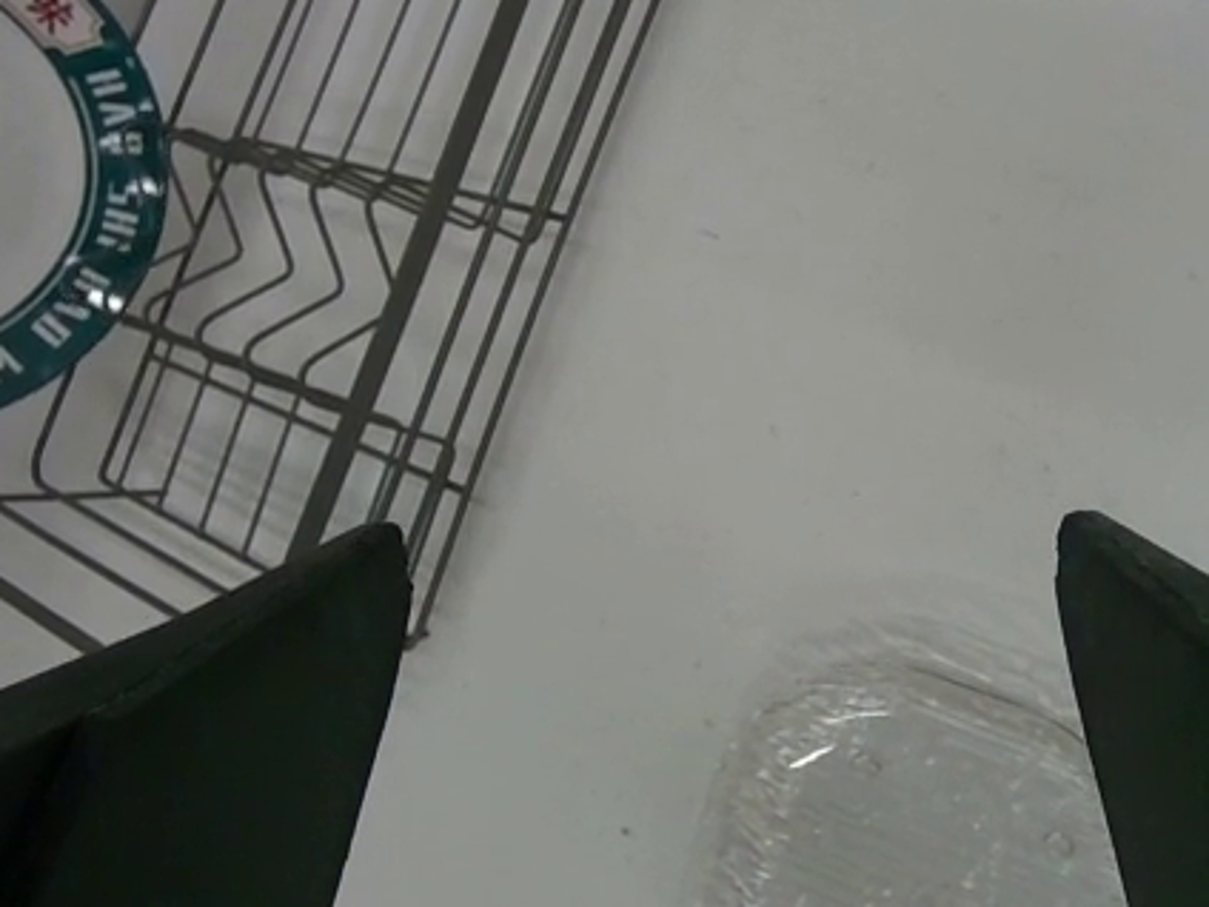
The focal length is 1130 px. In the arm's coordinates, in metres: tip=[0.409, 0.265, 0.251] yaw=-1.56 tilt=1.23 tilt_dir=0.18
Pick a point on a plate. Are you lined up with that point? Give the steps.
Plate: pixel (12, 146)
Going straight down, the gripper lands at: (1054, 664)
Offset right in the picture ≈ -0.336 m
Offset up in the picture ≈ 0.189 m
Picture right, in the arm's axes = (cos(yaw), sin(yaw)) = (cos(-1.56), sin(-1.56)) = (0.011, -1.000)
Picture up, in the arm's axes = (-sin(yaw), cos(yaw)) = (1.000, 0.011)
Move = offset right * picture right + offset up * picture up = -0.336 * (0.011, -1.000) + 0.189 * (1.000, 0.011) = (0.185, 0.338) m
Target = tip + move = (0.409, 0.265) + (0.185, 0.338) = (0.594, 0.603) m
Length of the move = sqrt(0.185^2 + 0.338^2) = 0.385 m
Lined up (within 0.02 m)? 0.385 >= 0.02, so no
